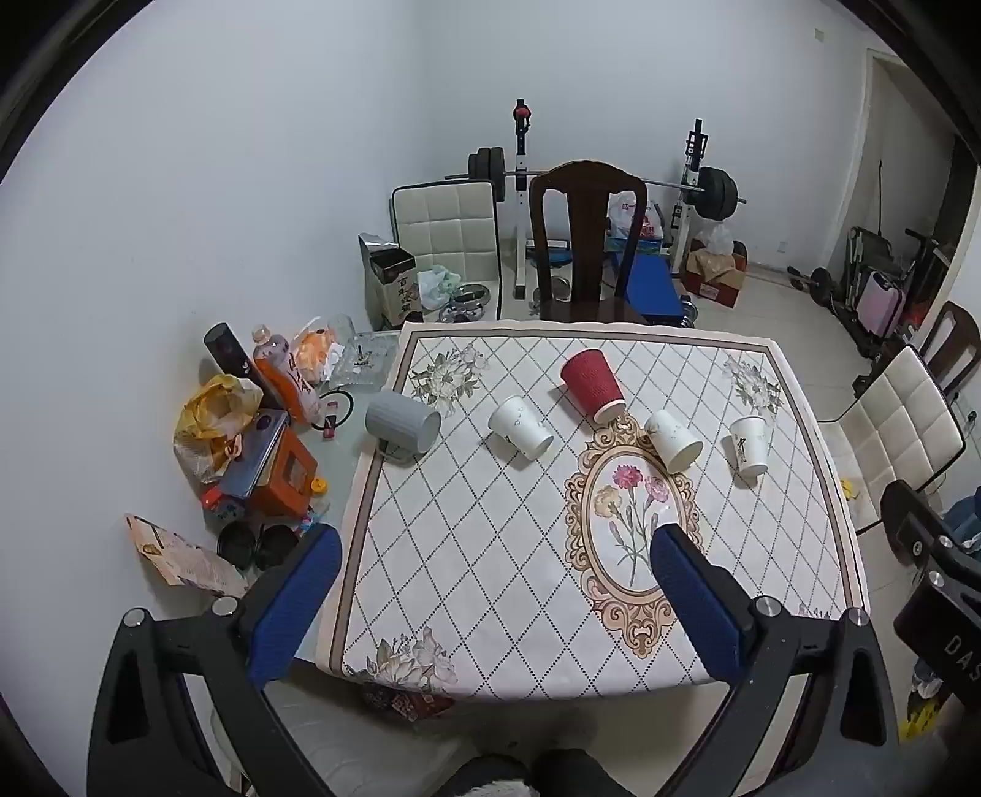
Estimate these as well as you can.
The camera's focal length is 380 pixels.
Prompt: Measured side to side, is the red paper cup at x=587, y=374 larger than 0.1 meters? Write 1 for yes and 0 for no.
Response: 0

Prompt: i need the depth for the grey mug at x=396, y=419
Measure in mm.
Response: 582 millimeters

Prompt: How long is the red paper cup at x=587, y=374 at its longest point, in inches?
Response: 5 inches

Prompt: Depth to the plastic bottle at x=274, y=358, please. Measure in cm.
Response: 55 centimeters

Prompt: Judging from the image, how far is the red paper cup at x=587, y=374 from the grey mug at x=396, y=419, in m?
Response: 0.32 meters

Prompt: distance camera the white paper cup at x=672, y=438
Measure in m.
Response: 0.54 meters

